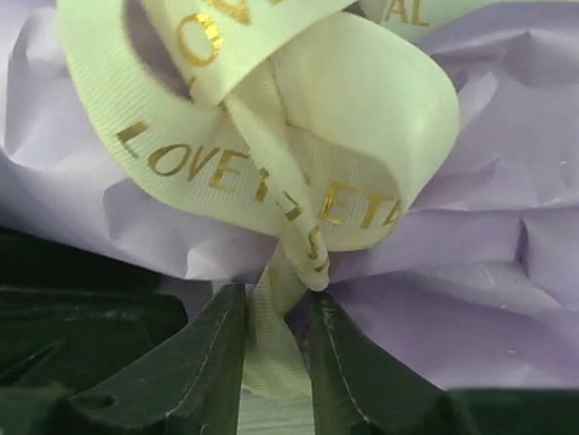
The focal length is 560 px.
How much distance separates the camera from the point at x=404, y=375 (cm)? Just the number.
8.7
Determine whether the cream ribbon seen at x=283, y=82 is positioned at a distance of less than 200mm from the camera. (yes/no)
Yes.
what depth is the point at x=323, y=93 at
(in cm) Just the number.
11.3
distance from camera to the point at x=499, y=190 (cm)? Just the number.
14.3
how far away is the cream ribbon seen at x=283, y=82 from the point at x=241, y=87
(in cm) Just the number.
1.1
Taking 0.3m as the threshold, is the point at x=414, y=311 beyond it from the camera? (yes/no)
No.
